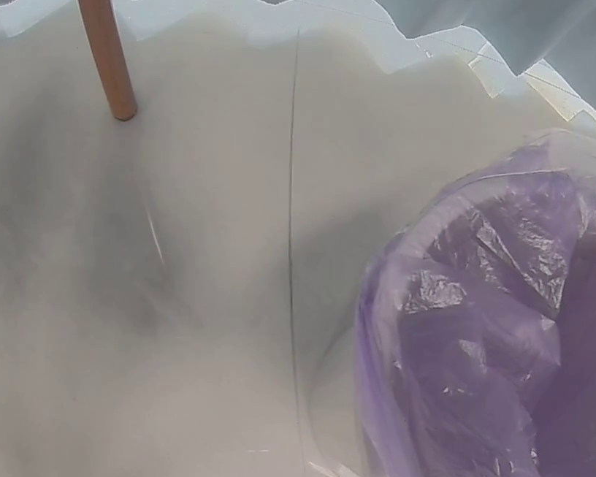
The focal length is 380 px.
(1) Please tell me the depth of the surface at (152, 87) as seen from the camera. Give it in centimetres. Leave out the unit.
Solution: 45.2
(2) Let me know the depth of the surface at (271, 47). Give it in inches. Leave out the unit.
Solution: 20.1
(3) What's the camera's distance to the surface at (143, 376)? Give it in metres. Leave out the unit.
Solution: 0.327
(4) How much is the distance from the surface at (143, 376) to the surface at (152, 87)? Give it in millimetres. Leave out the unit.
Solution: 318
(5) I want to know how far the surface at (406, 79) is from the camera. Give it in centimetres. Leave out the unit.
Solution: 54.0
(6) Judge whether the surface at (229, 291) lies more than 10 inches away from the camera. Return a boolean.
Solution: true
